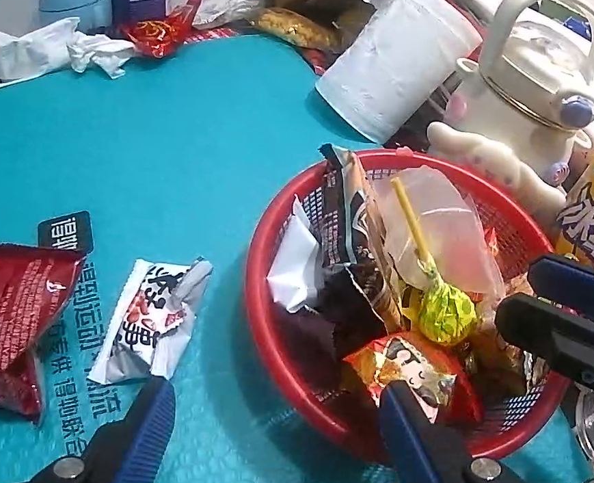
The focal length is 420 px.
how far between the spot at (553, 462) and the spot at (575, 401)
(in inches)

Approximately 2.0 inches.

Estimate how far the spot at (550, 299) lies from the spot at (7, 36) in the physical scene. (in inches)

I'd say 20.0 inches.

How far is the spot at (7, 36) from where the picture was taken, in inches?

13.0 inches from the camera.

